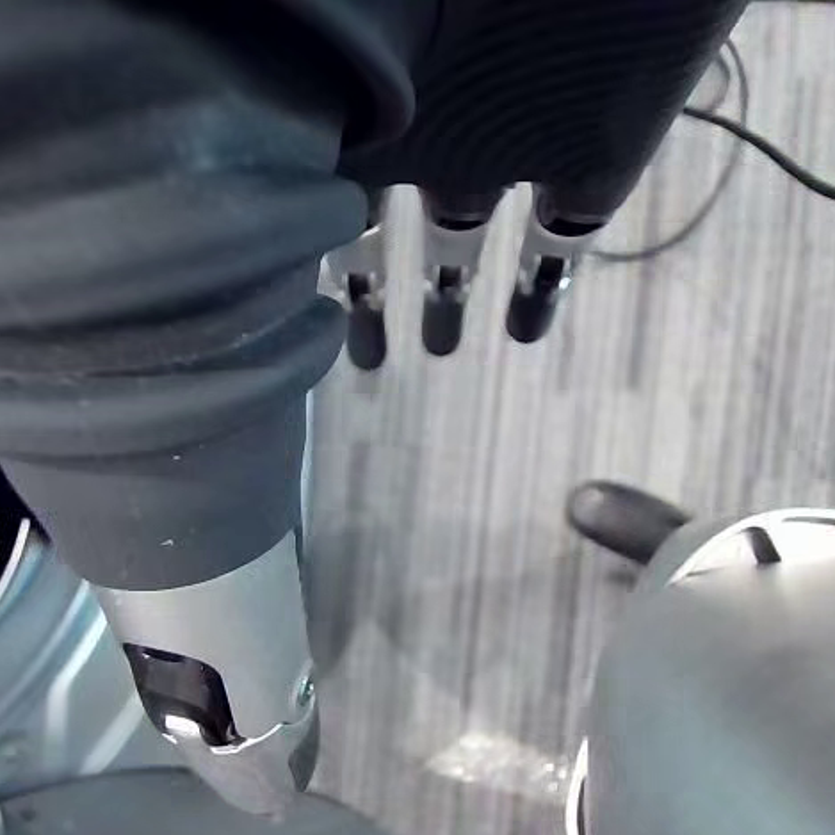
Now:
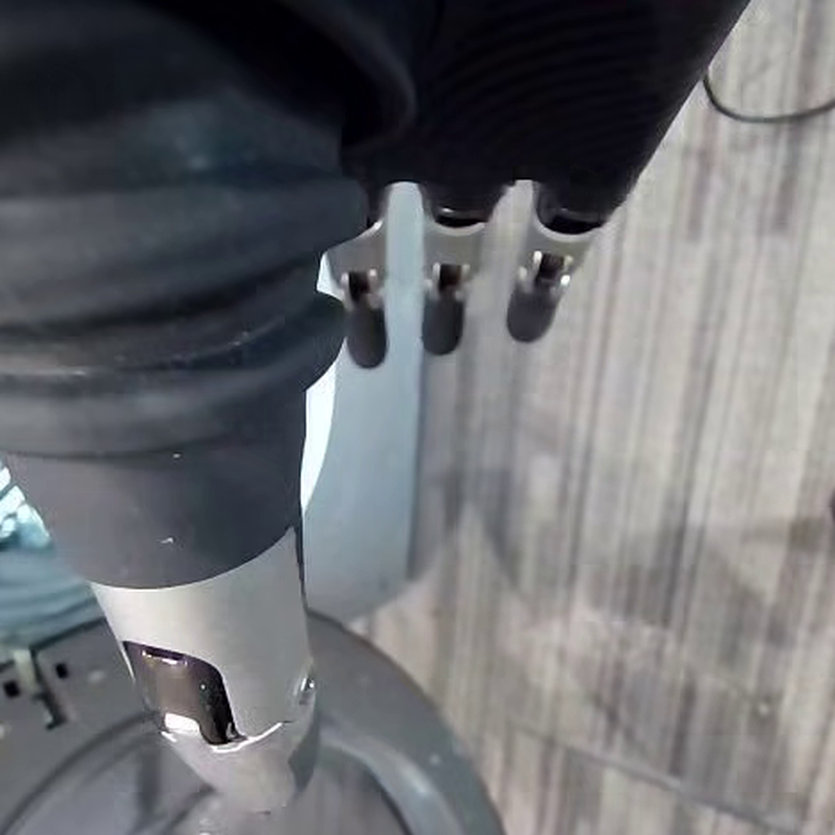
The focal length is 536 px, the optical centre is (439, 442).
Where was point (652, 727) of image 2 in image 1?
out of view
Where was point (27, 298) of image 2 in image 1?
on the gripper
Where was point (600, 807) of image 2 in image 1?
out of view
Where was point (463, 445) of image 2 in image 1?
[351, 569]
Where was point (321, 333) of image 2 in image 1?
on the gripper
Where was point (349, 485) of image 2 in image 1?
hidden
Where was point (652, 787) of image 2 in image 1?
out of view
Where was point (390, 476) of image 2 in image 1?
hidden
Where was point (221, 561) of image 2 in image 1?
on the gripper
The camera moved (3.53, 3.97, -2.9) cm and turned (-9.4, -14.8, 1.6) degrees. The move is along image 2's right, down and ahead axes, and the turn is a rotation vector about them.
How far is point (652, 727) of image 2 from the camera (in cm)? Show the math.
Match in image 1: out of view, so can't triangulate
Depth by eye: about 61.0 cm
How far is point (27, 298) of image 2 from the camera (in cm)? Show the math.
Match in image 1: it moves with the camera, so can't triangulate
Depth by eye: about 4.3 cm
